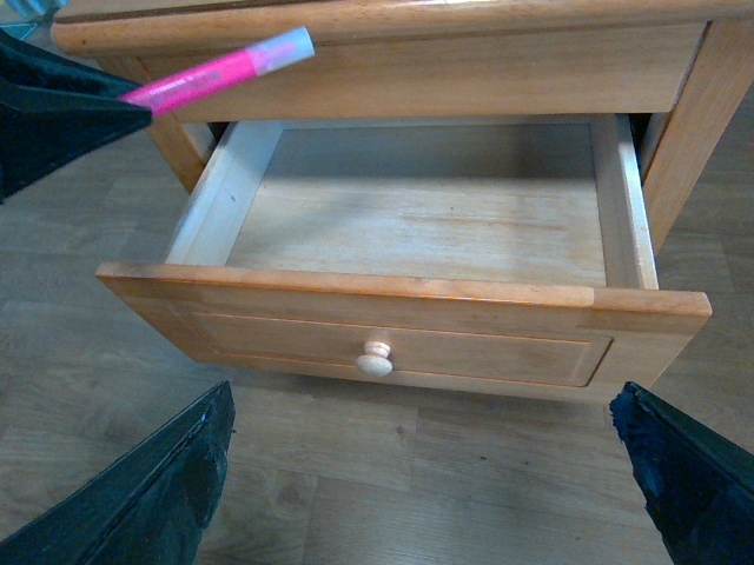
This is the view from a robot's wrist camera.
What size is the marker along its longest edge? Use a full sentence.
In real life, the marker is about 0.085 m long.
